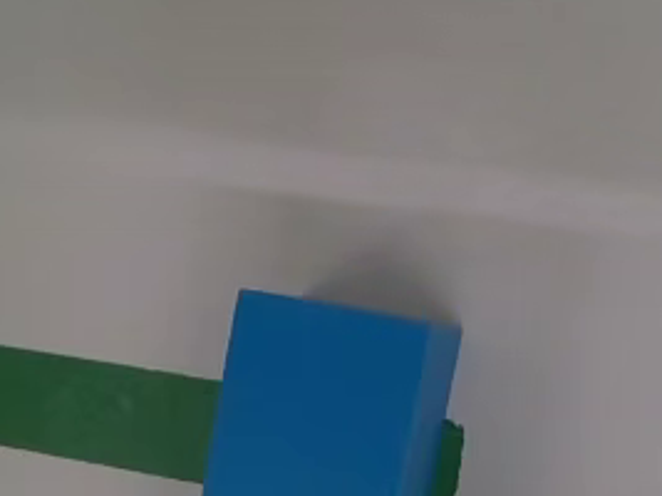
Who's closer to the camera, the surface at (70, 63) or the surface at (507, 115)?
surface at (507, 115)

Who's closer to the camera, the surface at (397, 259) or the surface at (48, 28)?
surface at (397, 259)

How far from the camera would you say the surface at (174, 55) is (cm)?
24.6

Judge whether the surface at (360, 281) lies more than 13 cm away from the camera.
Yes.

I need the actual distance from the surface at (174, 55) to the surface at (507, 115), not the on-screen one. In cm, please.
8.4

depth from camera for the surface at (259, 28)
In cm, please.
24.0

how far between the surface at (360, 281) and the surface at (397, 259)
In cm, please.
1.0

